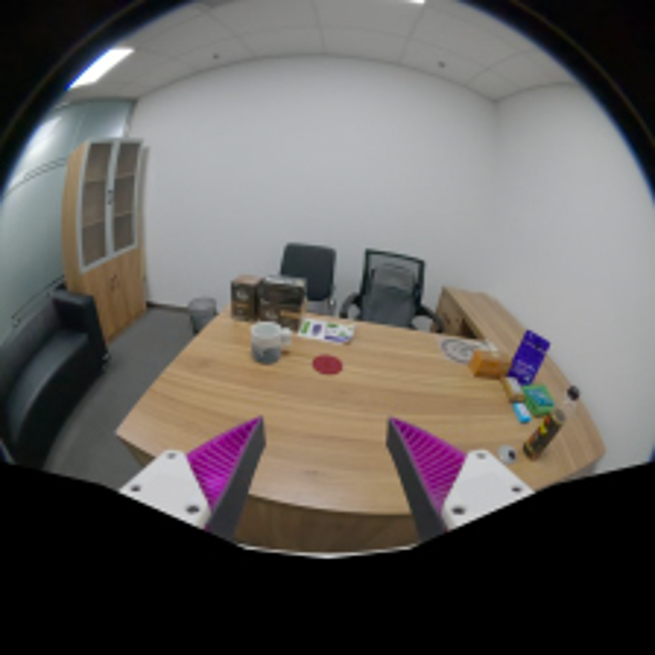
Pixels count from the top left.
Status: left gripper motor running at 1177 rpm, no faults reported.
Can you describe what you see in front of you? I see an office with a wooden desk holding a mug, some boxes, a red disc and other small items, with chairs behind it, a cabinet and a black sofa to the left, and my two gripper fingers in front.
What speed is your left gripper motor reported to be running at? My left gripper motor is reported to be running at 1177 rpm.
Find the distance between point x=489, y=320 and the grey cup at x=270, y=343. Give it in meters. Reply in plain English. Point x=489, y=320 and the grey cup at x=270, y=343 sit about 1.23 m from each other.
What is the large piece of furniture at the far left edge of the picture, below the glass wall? It is a black sofa.
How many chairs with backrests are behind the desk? There are two chairs behind the desk.
